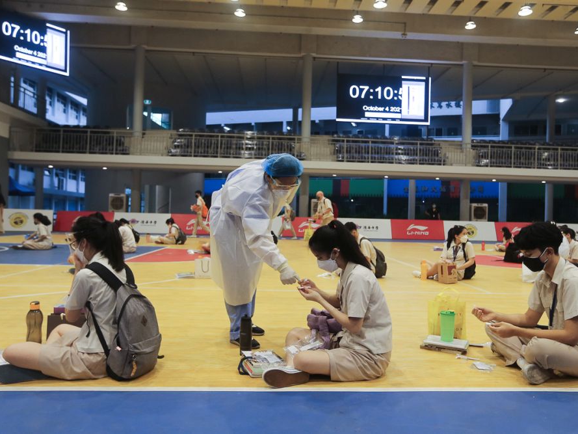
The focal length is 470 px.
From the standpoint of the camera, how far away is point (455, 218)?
33.5 metres

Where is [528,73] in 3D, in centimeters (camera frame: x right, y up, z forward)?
(1294, 771, 2503)

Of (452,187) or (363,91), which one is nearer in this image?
(363,91)

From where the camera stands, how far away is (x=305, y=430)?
8.58ft

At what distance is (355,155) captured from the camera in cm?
2302

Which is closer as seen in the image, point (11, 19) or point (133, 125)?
point (11, 19)

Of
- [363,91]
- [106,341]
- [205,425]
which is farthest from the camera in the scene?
[363,91]

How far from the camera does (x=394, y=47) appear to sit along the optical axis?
23.1 meters

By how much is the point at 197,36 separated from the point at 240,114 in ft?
45.7

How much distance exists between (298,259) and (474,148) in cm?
1551

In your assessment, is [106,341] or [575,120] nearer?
[106,341]

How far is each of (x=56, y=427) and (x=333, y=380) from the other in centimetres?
177

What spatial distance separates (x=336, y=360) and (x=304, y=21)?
66.0 ft

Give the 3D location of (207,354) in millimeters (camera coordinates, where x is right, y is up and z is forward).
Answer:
(-703, -1179, 4063)

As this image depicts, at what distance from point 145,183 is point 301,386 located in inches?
1026

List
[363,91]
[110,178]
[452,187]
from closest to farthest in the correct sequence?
[363,91]
[110,178]
[452,187]

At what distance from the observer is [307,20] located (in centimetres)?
2091

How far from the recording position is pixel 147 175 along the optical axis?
27802mm

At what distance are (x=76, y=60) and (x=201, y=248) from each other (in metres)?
17.1

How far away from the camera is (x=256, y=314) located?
18.5 ft

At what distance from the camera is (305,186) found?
78.3ft

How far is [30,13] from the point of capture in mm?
20497

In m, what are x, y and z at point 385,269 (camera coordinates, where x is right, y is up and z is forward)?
(1.86, -1.01, 8.97)
